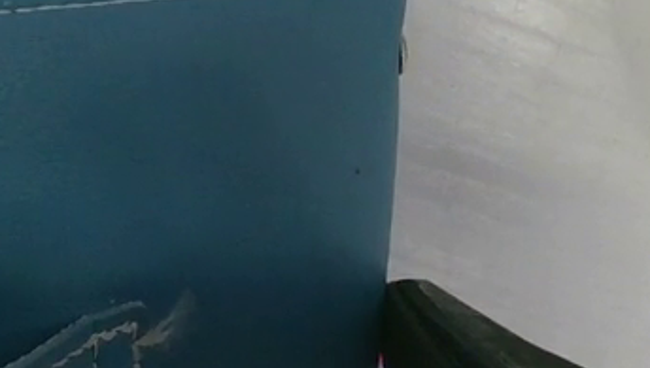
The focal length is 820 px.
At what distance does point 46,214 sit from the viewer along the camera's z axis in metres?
0.087

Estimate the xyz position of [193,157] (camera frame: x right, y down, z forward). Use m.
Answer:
(-0.016, -0.003, 0.099)

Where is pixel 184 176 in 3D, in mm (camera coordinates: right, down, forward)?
(-17, -1, 98)

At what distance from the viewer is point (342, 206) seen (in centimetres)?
11.9

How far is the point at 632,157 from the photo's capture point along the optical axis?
0.174m

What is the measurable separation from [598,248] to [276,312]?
0.291 feet

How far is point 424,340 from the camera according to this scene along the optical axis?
0.123 meters

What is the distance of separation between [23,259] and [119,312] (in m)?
0.015

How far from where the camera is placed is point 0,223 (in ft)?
0.275

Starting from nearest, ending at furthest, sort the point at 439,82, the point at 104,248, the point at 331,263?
1. the point at 104,248
2. the point at 331,263
3. the point at 439,82

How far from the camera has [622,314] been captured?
184mm

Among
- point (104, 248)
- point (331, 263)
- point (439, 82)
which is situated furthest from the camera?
point (439, 82)

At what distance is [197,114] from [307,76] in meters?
0.018

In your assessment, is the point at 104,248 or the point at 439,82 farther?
the point at 439,82

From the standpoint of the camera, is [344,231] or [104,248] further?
[344,231]

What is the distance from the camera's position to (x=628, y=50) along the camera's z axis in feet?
0.549

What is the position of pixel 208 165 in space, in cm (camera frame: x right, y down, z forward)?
(-1.5, -0.2, 10.1)

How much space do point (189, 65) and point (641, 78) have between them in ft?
0.352

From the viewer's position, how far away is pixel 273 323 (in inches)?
4.53

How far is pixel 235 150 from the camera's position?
0.103 meters

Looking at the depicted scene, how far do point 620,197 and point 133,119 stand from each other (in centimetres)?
11.8
